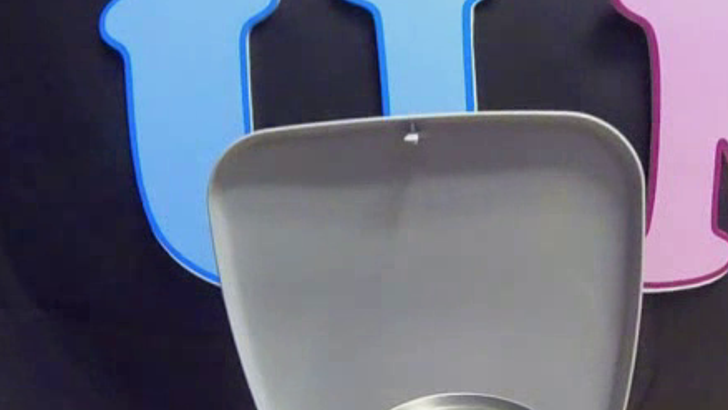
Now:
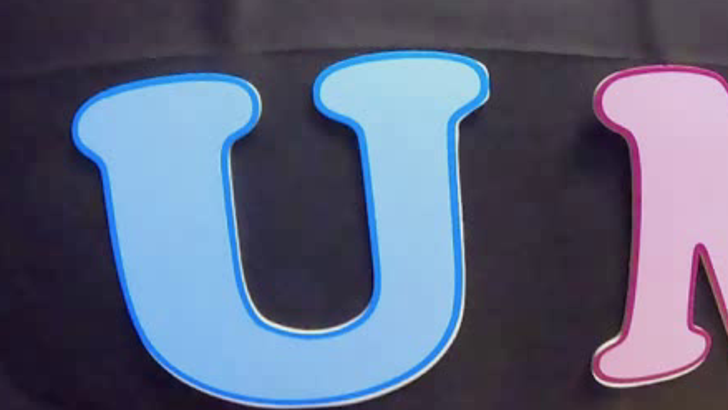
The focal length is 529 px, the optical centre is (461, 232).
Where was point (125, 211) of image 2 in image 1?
[144, 97]
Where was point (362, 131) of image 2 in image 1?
[378, 13]
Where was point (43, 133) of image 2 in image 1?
[70, 32]
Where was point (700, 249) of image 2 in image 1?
[723, 145]
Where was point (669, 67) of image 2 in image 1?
out of view
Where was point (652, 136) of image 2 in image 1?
[670, 27]
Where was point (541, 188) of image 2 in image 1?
[559, 75]
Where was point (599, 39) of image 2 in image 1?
out of view
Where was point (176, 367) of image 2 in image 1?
[186, 259]
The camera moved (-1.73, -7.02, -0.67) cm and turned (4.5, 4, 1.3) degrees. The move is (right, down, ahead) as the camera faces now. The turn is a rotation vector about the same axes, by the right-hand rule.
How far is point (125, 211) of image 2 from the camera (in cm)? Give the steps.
Match in image 1: (144, 97)
Lens distortion: too large to triangulate
Depth by eye ≈ 36.4 cm
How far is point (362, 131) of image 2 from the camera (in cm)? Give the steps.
Match in image 1: (378, 13)
Lens distortion: too large to triangulate
Depth by eye ≈ 38.2 cm
